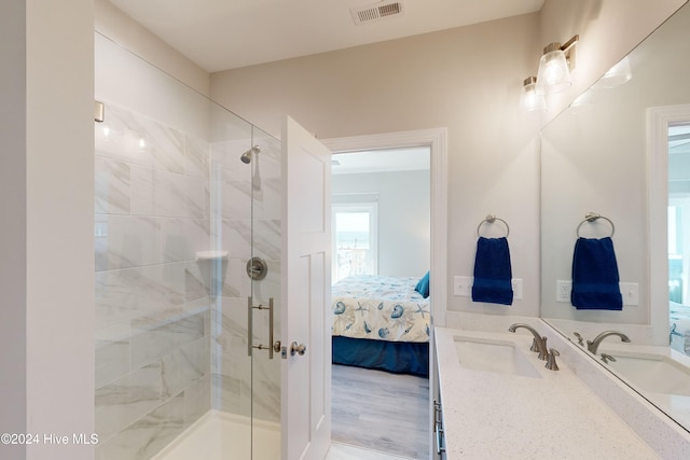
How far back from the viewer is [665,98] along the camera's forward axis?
2.64 ft

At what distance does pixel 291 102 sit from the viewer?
198cm

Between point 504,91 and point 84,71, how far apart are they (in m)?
1.84

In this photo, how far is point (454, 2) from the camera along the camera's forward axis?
4.92ft

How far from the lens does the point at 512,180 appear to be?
161 centimetres

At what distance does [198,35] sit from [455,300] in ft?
7.44

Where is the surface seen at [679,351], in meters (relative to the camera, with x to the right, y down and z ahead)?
(0.87, 0.32, 0.73)

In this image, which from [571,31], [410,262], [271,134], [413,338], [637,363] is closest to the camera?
[637,363]

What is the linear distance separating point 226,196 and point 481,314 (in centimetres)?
183

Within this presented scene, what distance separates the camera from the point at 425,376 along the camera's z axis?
2895 mm

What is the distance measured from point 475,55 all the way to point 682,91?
1.13 m

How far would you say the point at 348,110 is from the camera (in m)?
1.86

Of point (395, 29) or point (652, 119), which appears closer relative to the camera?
point (652, 119)

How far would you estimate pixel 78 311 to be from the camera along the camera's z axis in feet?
1.69

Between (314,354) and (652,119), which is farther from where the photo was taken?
(314,354)

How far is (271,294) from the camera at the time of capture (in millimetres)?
1834

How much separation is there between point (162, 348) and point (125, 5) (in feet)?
6.44

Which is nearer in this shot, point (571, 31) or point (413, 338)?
point (571, 31)

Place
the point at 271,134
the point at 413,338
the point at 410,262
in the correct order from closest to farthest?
the point at 271,134 → the point at 413,338 → the point at 410,262

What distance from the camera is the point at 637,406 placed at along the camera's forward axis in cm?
84

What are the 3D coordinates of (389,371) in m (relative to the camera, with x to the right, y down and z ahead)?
(0.47, 1.49, 2.98)

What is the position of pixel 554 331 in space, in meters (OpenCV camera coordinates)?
(1.04, 0.50, 1.41)

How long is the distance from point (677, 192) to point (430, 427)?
1817 millimetres
